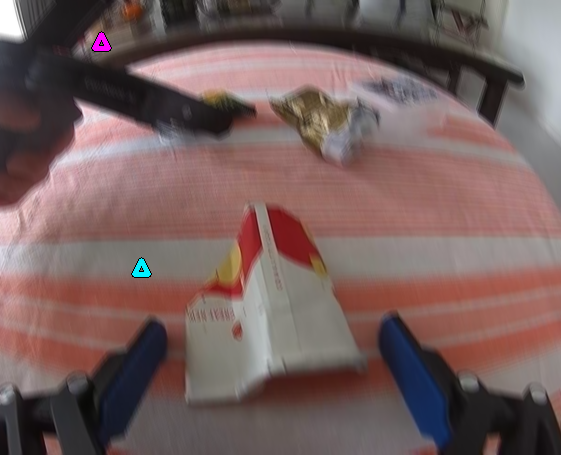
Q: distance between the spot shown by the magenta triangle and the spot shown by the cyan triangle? 75.2 cm
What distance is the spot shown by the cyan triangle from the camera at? 13.2 cm
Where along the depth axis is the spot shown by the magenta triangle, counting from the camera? 51.7 cm
